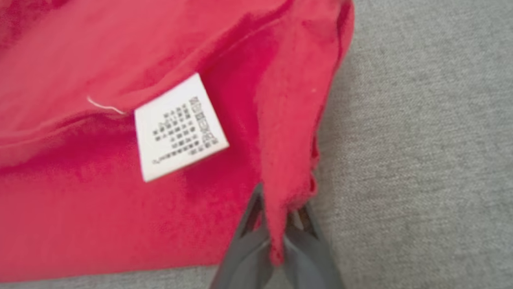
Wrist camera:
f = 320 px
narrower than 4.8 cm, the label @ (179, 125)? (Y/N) Y
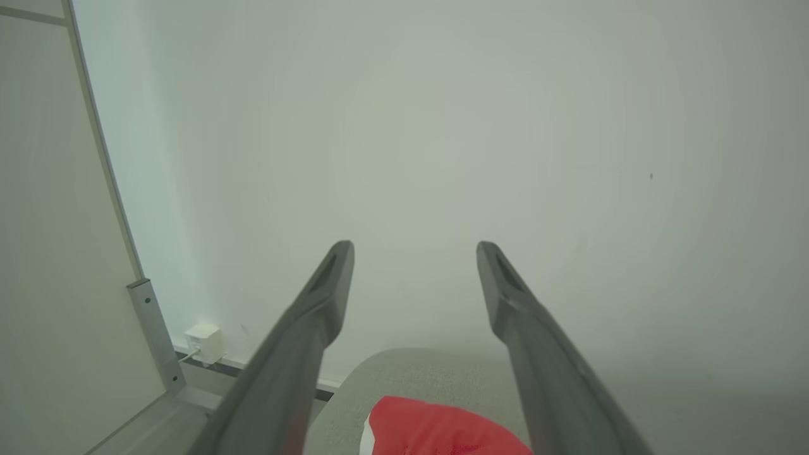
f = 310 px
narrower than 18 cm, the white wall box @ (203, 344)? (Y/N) Y
